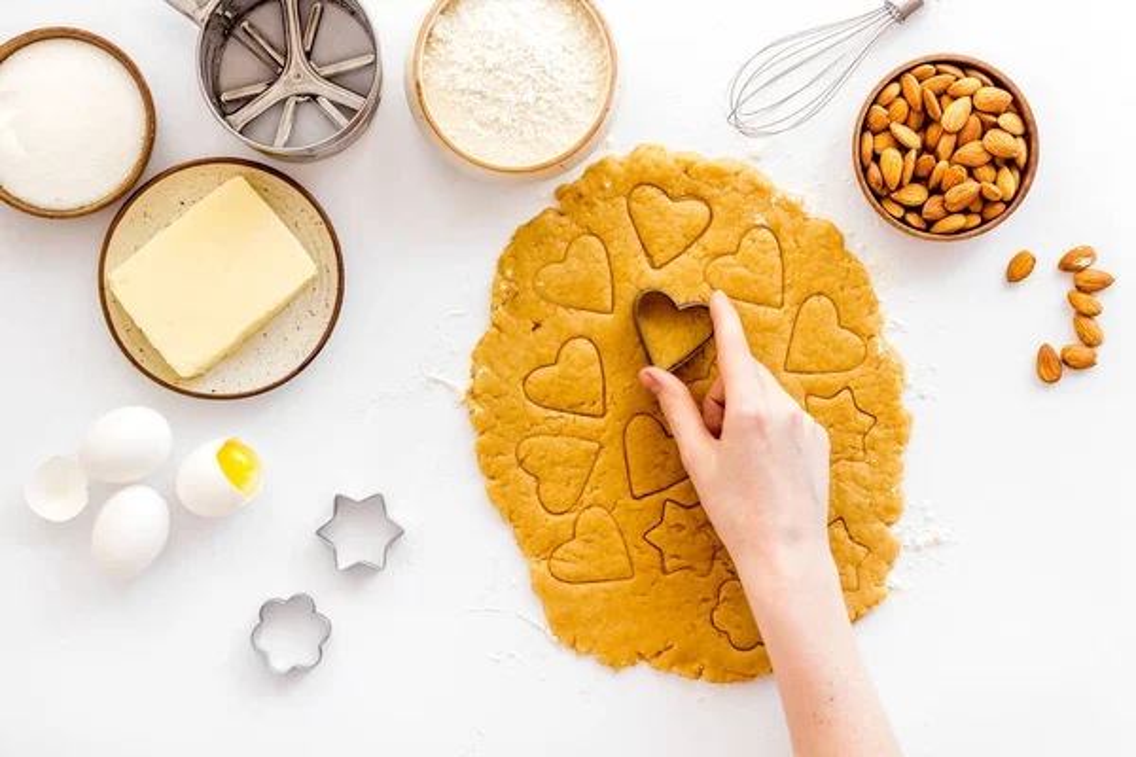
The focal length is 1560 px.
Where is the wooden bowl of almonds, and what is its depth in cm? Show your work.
Pixel: (945, 148)
Edge pixels: (904, 231), (989, 65)
Size in the image = √((989 - 904)² + (231 - 65)²) = 186 px
Physical size ≈ 10.8 cm
Distance = focal length × physical size / size in the image = 1560 × 10.8 / 186 = 90.6 cm
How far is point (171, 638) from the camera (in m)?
0.923
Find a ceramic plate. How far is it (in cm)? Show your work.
Pixel: (281, 330)
Edge pixels: (146, 184), (305, 366)
Size in the image = √((305 - 146)² + (366 - 184)²) = 242 px
Physical size ≈ 14.0 cm
Distance = focal length × physical size / size in the image = 1560 × 14.0 / 242 = 90.2 cm
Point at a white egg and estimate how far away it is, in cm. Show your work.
Pixel: (129, 532)
Edge pixels: (108, 578), (152, 489)
Size in the image = √((152 - 108)² + (578 - 489)²) = 99 px
Physical size ≈ 5.6 cm
Distance = focal length × physical size / size in the image = 1560 × 5.6 / 99 = 88.2 cm
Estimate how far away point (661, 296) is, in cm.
91.0
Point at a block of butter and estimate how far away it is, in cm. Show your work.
Pixel: (213, 279)
Edge pixels: (144, 334), (283, 222)
Size in the image = √((283 - 144)² + (334 - 222)²) = 179 px
Physical size ≈ 10.1 cm
Distance = focal length × physical size / size in the image = 1560 × 10.1 / 179 = 88.0 cm
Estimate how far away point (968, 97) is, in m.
0.897
